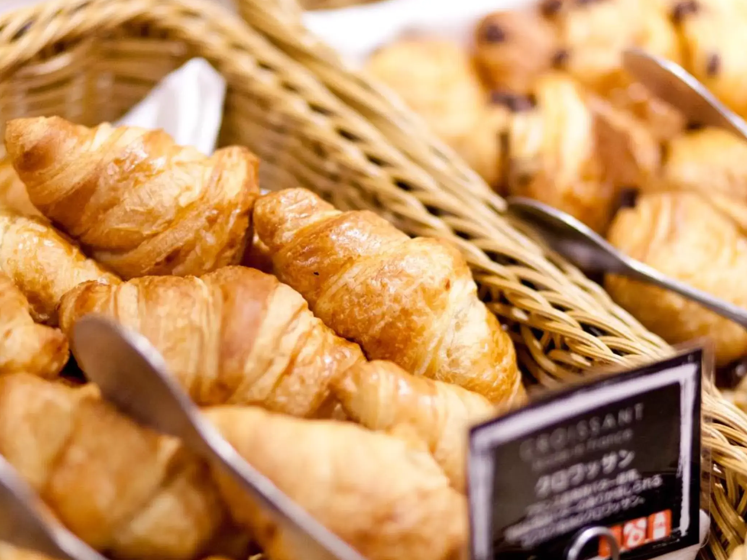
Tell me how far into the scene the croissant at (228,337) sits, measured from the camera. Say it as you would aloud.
forty-seven centimetres
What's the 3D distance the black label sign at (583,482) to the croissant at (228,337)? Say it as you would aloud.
thirteen centimetres
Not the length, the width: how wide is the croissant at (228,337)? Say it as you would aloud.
six centimetres
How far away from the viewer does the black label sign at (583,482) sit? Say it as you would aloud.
forty-five centimetres
